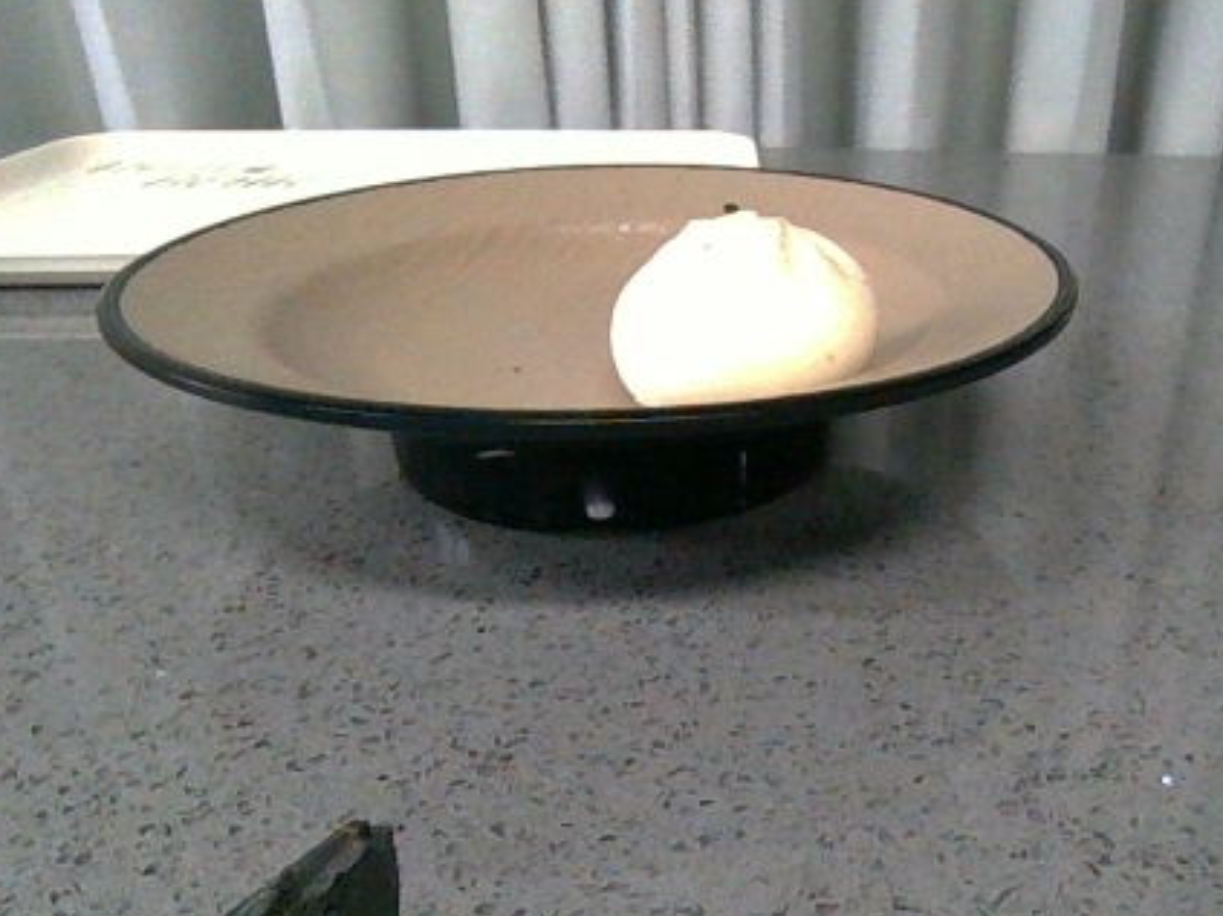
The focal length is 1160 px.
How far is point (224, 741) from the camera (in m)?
0.193
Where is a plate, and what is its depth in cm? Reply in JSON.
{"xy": [435, 310], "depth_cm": 31.8}
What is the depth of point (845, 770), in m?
0.188
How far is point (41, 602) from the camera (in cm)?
23.2
